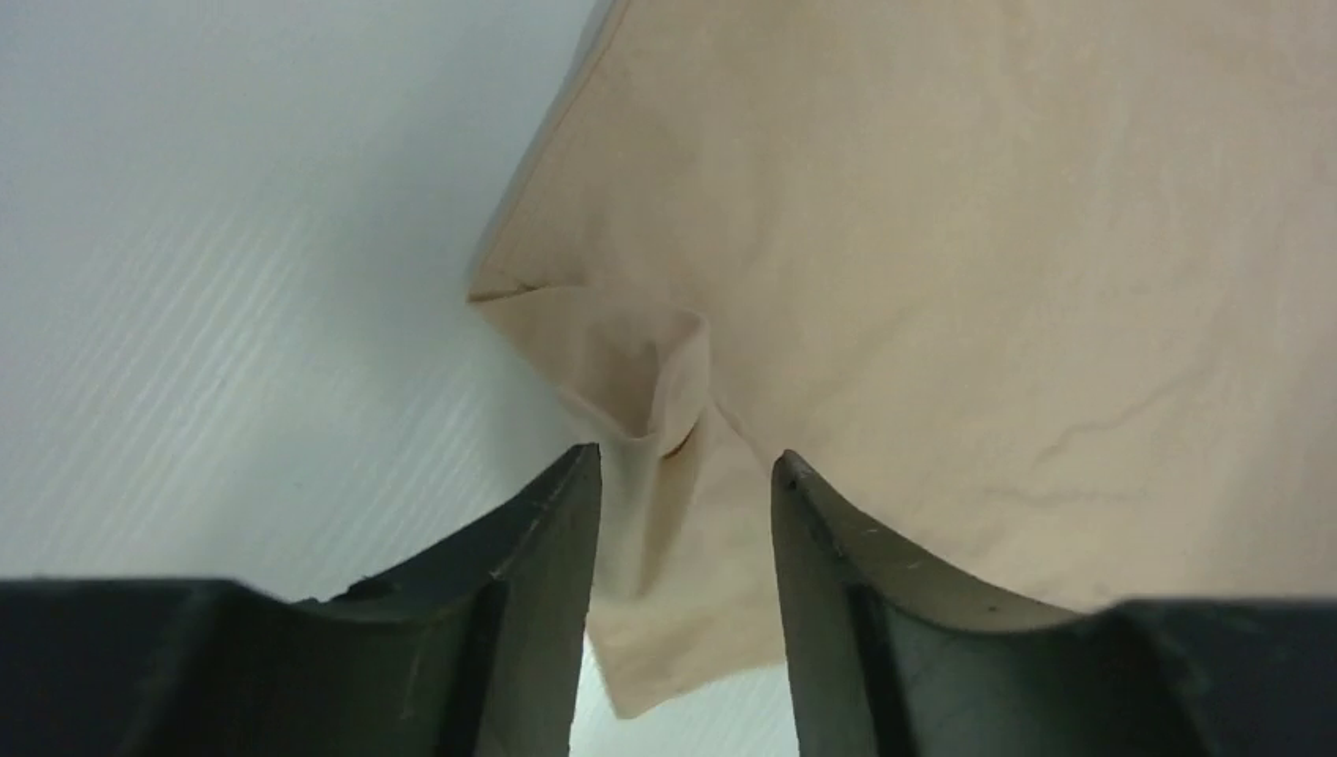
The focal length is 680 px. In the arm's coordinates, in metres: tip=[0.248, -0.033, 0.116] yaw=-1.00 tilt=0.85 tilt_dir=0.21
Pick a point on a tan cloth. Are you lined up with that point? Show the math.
Tan cloth: at (916, 237)
Where the gripper would land if lowered straight down: (579, 410)
Error right in the picture: about 0.145 m
Error up in the picture: about 0.065 m
Picture right, in the arm's axes = (cos(yaw), sin(yaw)) = (cos(-1.00), sin(-1.00)) = (0.540, -0.841)
Picture up, in the arm's axes = (-sin(yaw), cos(yaw)) = (0.841, 0.540)
Move = error right * picture right + error up * picture up = 0.145 * (0.540, -0.841) + 0.065 * (0.841, 0.540) = (0.133, -0.087) m
Target = tip + move = (0.248, -0.033) + (0.133, -0.087) = (0.381, -0.120) m
Distance to move = sqrt(0.133^2 + (-0.087)^2) = 0.159 m
Lined up (within 0.02 m)? 0.159 >= 0.02, so no
